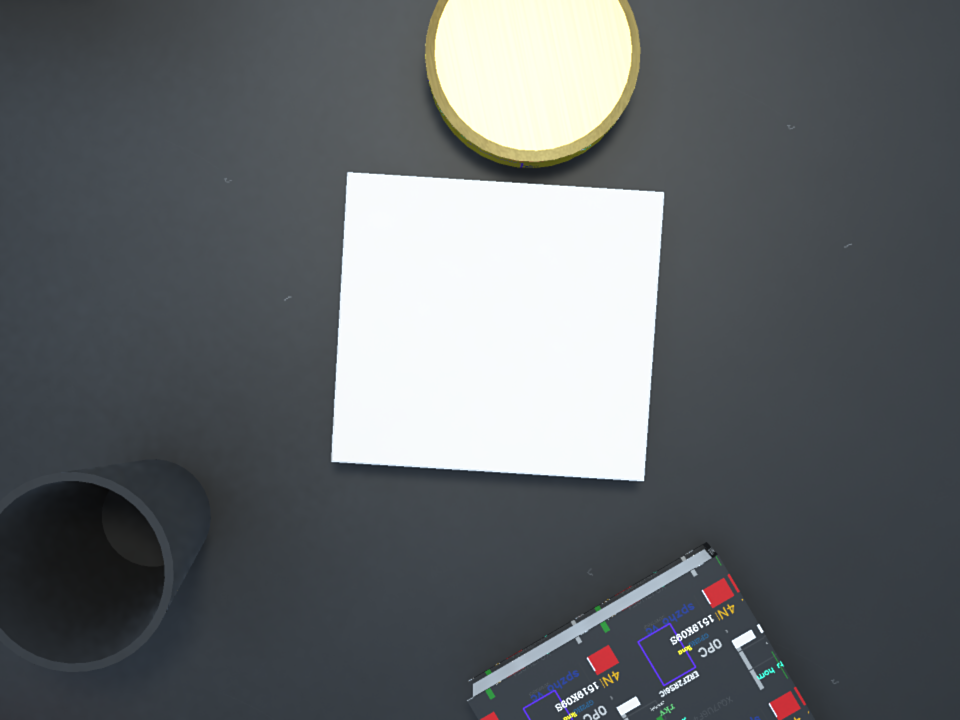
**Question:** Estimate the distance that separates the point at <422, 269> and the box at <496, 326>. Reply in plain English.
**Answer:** I'd say 37 mm.

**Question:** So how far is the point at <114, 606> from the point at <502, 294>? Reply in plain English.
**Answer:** 194 mm or so.

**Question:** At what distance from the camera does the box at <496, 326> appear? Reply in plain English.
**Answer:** The camera is 505 mm from the box at <496, 326>.

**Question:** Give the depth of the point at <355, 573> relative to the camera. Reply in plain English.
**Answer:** It's roughly 541 mm from the lens.

